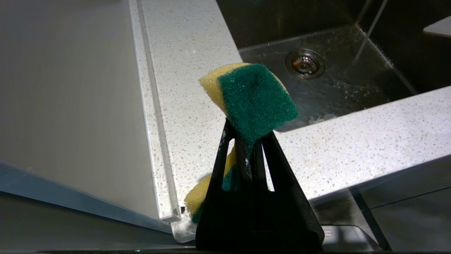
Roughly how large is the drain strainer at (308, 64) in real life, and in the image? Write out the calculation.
True size ≈ 11.4 cm
Edges: (285, 64), (324, 64)
Size in the image = 324 - 285 = 39 px
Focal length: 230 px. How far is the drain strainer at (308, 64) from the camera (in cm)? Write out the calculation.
Distance = focal length × true size / size in the image = 230 × 11.4 / 39 = 67.2 cm
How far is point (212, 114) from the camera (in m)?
0.341
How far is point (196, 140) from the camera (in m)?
0.323
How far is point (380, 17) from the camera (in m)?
0.649
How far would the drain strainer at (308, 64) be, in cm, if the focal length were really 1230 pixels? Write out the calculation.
Distance = focal length × true size / size in the image = 1230 × 11.4 / 39 = 359.5 cm
